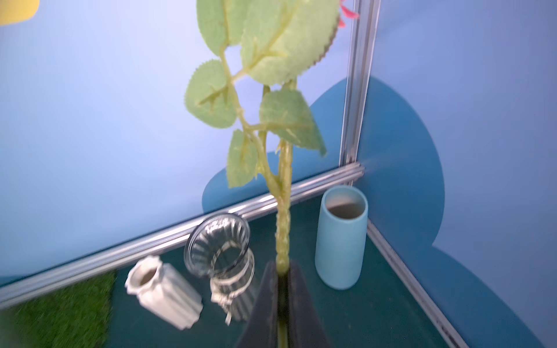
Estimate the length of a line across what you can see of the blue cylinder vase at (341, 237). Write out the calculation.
Real size ≈ 20.8 cm
Edge pixels: (336, 289), (347, 185)
Apparent size = √((347 - 336)² + (289 - 185)²) = 105 px
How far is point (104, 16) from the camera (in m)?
0.27
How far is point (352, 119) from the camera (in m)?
0.45
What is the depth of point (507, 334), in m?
0.28
